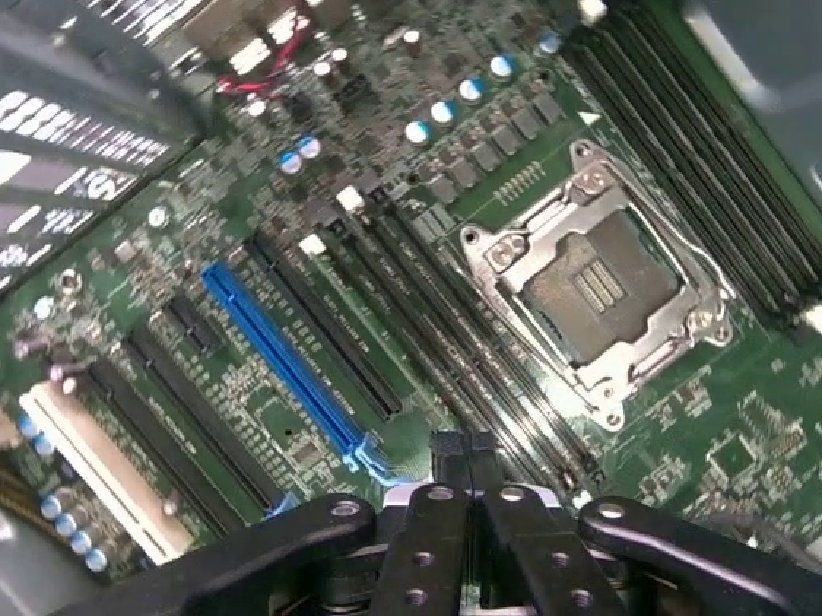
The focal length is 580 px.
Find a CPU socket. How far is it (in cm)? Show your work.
Position in the image: (594, 276)
Edge pixels: (528, 343), (669, 219)
Size in pixels = √((669 - 528)² + (343 - 219)²) = 188 px
True size ≈ 7.4 cm
Depth = focal length · true size / size in pixels = 580 · 7.4 / 188 = 22.8 cm
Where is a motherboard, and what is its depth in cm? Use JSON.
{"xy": [504, 213], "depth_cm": 23.0}
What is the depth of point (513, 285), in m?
0.22
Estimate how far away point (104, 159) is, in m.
0.19
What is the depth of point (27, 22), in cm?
13.9
